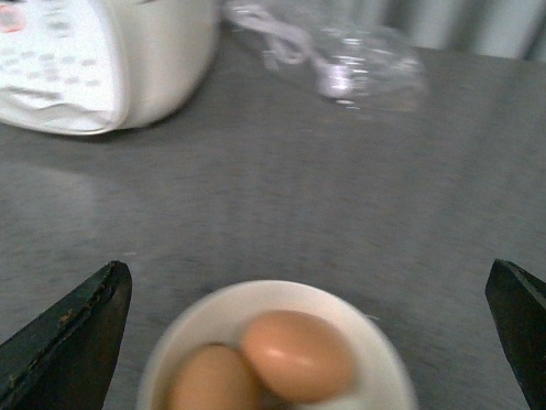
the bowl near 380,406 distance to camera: 20.4cm
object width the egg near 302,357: 4.4cm
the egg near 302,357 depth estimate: 20.8cm
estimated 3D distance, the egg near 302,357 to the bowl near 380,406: 4.2cm
